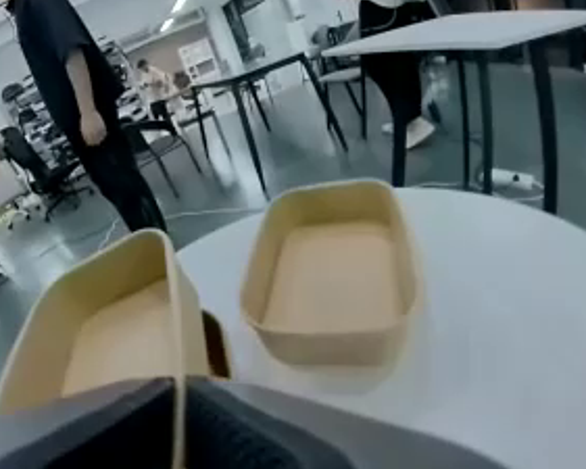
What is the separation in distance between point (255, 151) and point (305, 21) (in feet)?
12.513

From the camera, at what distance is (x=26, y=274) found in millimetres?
1897

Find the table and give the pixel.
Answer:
[559, 367]

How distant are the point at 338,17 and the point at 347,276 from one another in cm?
521.8

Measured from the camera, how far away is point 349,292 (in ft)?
0.839

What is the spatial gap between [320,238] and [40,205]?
4.561 m

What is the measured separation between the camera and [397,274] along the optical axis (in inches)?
10.00

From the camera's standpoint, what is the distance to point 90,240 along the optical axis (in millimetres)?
2078

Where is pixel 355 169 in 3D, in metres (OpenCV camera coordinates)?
(0.379, -0.378, 1.930)

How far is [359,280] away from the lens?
263 millimetres

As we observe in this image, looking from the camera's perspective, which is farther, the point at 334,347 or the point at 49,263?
the point at 49,263

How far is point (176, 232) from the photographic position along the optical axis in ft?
6.016

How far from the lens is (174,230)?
185.8 centimetres

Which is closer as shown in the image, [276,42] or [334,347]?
[334,347]

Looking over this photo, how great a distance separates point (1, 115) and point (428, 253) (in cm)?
505.9

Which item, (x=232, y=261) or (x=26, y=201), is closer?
(x=232, y=261)

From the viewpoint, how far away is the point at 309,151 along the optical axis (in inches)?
93.30

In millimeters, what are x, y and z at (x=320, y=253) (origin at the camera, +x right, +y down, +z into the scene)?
(25, 17, 296)
